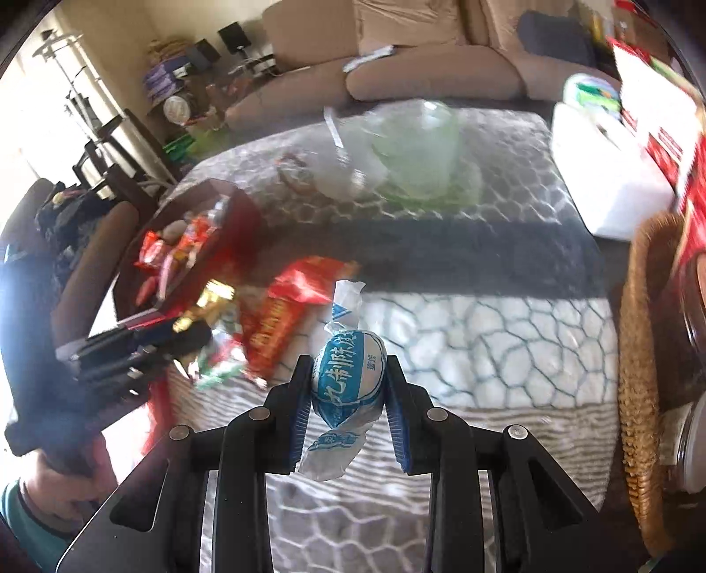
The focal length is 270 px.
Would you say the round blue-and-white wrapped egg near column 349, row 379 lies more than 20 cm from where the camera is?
No
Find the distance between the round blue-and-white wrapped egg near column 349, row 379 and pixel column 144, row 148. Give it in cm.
182.2 cm
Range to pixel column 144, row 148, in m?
1.112 m
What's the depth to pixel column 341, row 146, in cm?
31.7 cm
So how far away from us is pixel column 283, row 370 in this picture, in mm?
238 mm
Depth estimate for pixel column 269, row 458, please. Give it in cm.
6.4 cm
